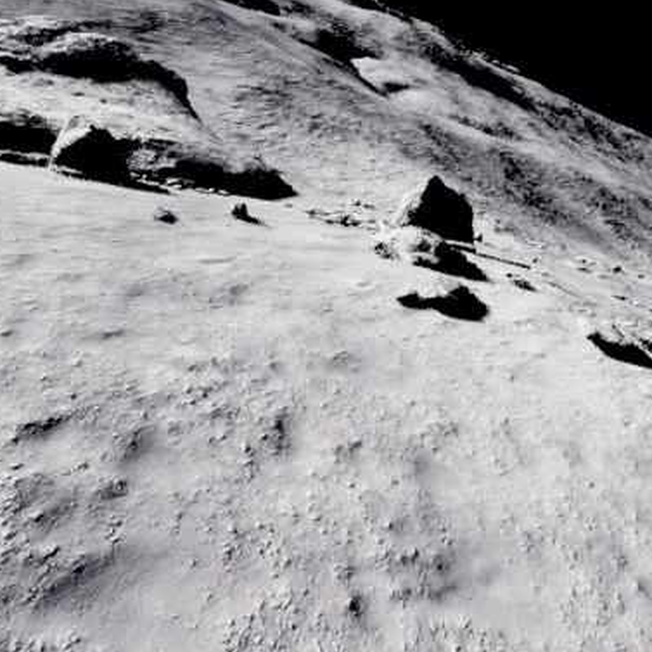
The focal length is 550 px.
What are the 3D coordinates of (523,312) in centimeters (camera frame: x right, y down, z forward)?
(507, -46, 1476)

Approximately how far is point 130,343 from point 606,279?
32.9 metres

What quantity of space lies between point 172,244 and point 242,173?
16.8 m

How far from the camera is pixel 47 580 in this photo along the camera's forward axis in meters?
5.28

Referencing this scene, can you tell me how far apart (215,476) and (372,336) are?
550 centimetres

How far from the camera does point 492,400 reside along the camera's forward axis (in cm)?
1078

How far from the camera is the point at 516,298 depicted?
15.5 meters

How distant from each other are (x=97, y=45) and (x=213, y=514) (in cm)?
4158

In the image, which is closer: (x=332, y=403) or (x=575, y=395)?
(x=332, y=403)

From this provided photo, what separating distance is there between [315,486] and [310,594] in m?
1.49

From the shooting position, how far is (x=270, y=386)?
29.6ft

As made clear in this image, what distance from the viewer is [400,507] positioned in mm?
7798

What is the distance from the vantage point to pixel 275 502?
7117 mm

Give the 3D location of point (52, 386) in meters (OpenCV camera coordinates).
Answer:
(-3.62, 0.77, 7.26)

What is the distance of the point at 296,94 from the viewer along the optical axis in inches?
2660

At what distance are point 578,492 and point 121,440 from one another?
22.6 feet

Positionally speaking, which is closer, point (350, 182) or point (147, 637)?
point (147, 637)

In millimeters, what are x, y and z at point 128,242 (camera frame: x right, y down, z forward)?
(-4531, -1937, 12280)

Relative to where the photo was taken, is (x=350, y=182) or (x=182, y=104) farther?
(x=350, y=182)

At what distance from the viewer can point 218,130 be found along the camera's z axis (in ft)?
155

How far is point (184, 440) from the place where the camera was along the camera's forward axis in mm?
7372

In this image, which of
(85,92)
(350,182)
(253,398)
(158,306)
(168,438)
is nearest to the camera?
(168,438)

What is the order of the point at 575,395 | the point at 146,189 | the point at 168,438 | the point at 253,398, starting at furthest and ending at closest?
the point at 146,189 > the point at 575,395 > the point at 253,398 > the point at 168,438
